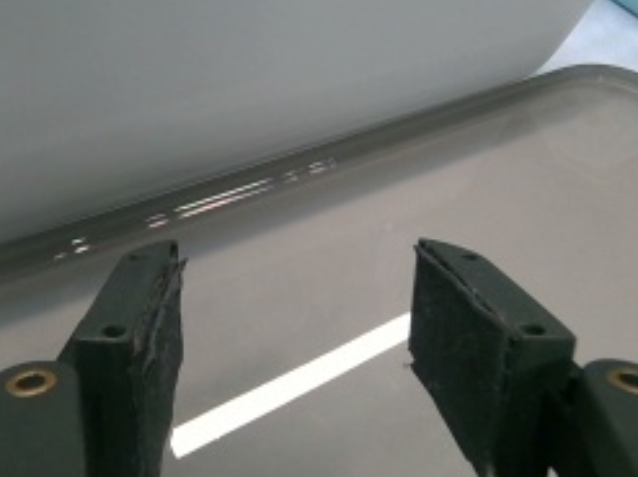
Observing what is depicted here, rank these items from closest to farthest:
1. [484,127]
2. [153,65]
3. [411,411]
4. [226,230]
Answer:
[153,65]
[411,411]
[226,230]
[484,127]

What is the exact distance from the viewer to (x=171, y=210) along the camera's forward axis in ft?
0.524

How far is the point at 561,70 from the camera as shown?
0.246 meters

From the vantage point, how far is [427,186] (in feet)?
0.628

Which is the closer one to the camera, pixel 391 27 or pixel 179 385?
pixel 179 385

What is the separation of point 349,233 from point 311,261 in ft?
0.056

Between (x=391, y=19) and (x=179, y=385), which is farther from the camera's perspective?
(x=391, y=19)

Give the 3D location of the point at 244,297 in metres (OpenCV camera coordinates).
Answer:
(-0.020, 0.016, 0.150)

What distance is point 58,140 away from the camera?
0.122 m

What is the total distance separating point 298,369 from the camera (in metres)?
0.141

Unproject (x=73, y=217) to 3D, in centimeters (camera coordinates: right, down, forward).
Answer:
(-6.7, -0.6, 14.6)

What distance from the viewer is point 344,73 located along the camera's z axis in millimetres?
164

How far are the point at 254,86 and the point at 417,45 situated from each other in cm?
5.6

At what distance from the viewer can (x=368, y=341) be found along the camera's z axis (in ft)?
0.493

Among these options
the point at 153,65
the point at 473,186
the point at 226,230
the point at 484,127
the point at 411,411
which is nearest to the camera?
the point at 153,65

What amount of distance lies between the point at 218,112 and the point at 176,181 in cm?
2.6

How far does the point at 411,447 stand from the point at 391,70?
10.8 cm

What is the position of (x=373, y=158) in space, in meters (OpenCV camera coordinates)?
(0.017, -0.027, 0.194)

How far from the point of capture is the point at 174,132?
0.466ft

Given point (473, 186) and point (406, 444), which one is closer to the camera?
point (406, 444)

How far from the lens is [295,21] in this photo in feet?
0.444

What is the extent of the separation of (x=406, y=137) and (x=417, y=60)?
31mm

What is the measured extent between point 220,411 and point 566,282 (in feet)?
0.368
